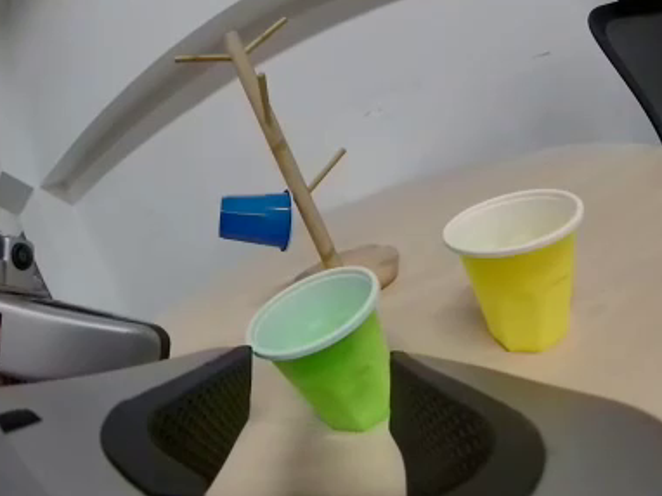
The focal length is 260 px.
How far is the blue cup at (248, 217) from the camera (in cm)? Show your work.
Actual size ≈ 7.7 cm
Endpoints: (220, 215), (292, 221)
Apparent size = √((292 − 220)² + (221 − 215)²) = 72 px
Distance = focal length × actual size / apparent size = 260 × 7.7 / 72 = 27.8 cm
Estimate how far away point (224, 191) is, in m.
0.966
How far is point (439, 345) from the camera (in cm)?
15.8
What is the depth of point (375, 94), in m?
0.805
